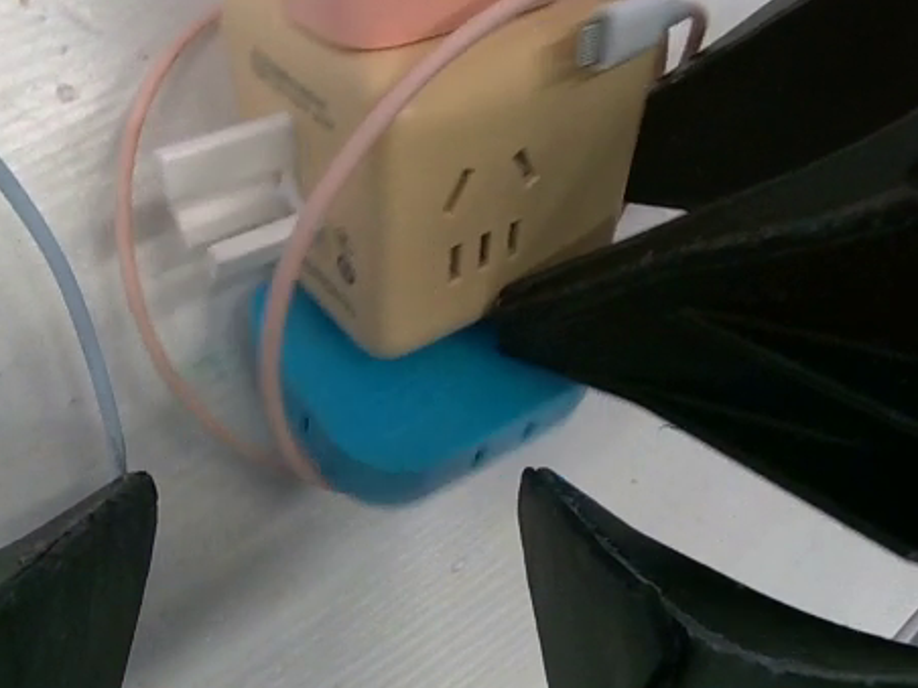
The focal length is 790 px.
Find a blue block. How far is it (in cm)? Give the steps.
Position in the image: (390, 427)
Edges: (286, 386), (539, 433)
Span in pixels = sqrt((539 - 286)**2 + (433 - 386)**2) = 257 px
True span ~ 5.1 cm
Depth = focal length * true span / span in pixels = 790 * 5.1 / 257 = 15.7 cm
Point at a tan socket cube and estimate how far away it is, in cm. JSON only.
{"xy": [498, 177], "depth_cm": 12.8}
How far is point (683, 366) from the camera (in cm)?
12.6
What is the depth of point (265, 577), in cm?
18.2
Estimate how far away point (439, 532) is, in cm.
20.3
